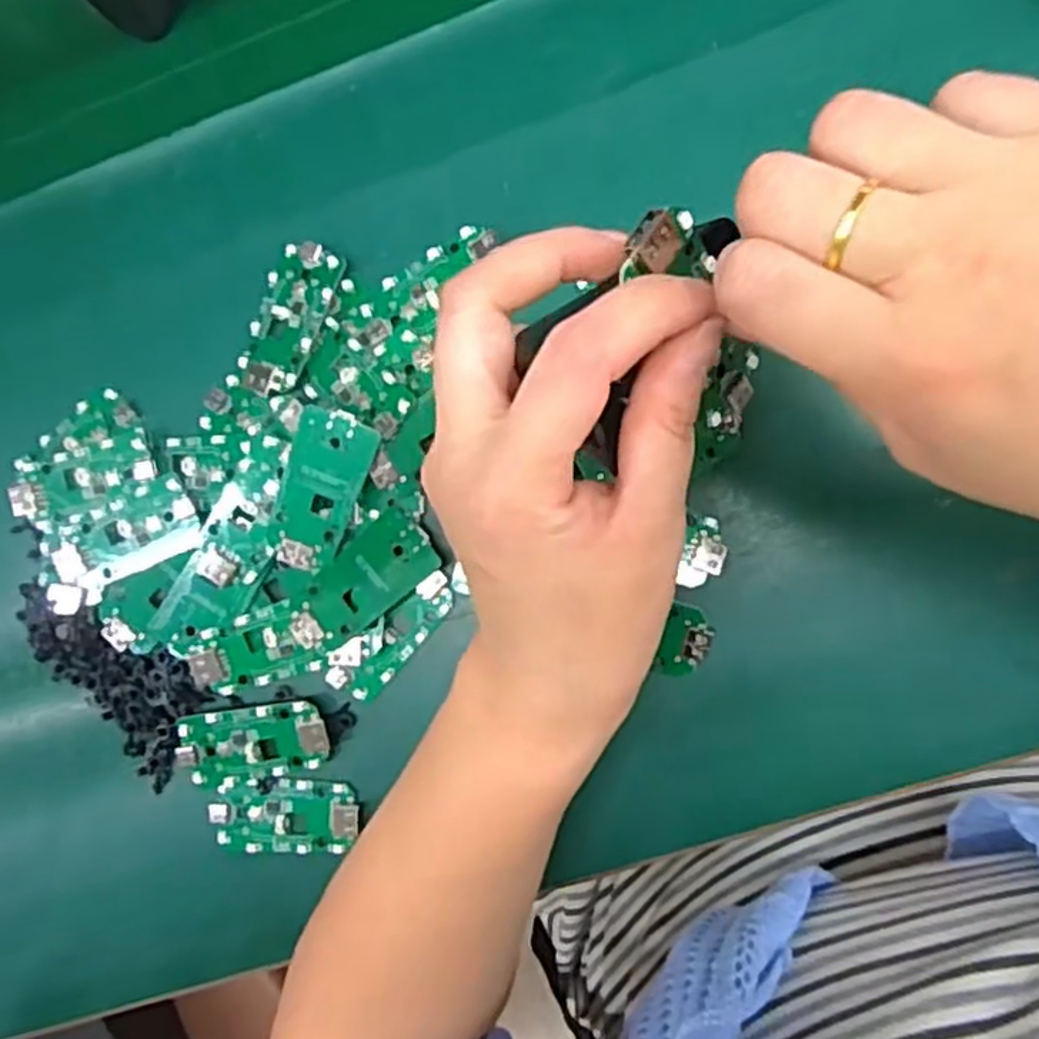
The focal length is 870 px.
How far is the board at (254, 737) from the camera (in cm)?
35.6
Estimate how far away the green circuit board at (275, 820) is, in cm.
35.8
